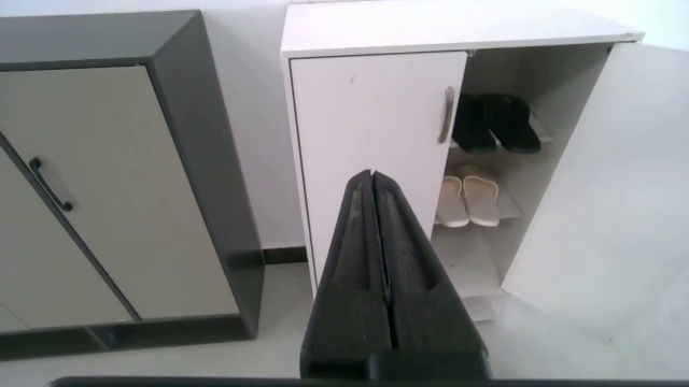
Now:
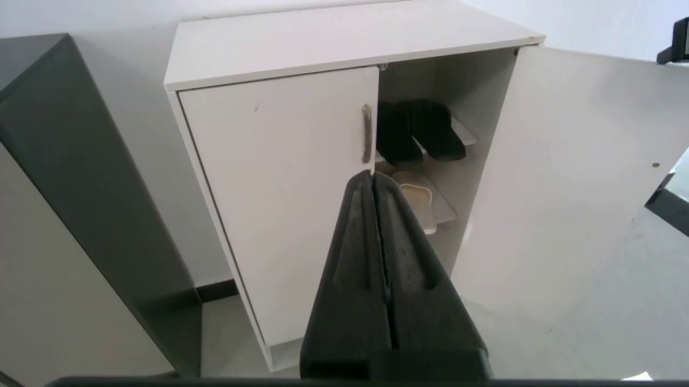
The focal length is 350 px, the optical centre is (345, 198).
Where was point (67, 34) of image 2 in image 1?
[199, 11]
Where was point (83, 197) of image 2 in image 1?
[196, 146]
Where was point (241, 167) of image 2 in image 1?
[330, 133]
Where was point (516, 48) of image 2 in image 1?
[610, 45]
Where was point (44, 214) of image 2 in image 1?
[169, 154]
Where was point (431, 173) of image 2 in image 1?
[500, 167]
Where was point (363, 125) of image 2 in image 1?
[444, 106]
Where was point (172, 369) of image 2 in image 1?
[238, 312]
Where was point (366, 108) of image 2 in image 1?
[449, 90]
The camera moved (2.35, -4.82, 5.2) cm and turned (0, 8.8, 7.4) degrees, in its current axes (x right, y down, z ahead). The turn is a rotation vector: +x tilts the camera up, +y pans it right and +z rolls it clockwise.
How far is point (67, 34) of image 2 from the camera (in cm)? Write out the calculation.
In image 1: (199, 11)
Lens distortion: small
Without the rotation = (199, 11) rotated by (0, -8.8, -7.4) degrees = (105, 20)
Shift in x = 105 − 67 = 38 px
Pixels from centre = 105 − 345 = -240 px
Depth = (focal length × move right − pixels from centre × move ahead) ÷ shift = (350 × 2.35 − (-240) × 5.2) ÷ 38 = (822.5 − (-1248)) ÷ 38 = 2070.5 ÷ 38 = 54.5 cm
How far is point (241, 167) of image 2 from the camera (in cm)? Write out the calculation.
In image 1: (330, 133)
Lens distortion: small
Without the rotation = (330, 133) rotated by (0, -8.8, -7.4) degrees = (267, 138)
Shift in y = 138 − 167 = -29 px
Pixels from centre = 138 − 198 = -60 px
Depth = (focal length × move down − pixels from centre × move ahead) ÷ shift = (350 × (-4.82) − (-60) × 5.2) ÷ (-29) = (-1687 − (-312)) ÷ (-29) = -1375 ÷ (-29) = 47.4 cm
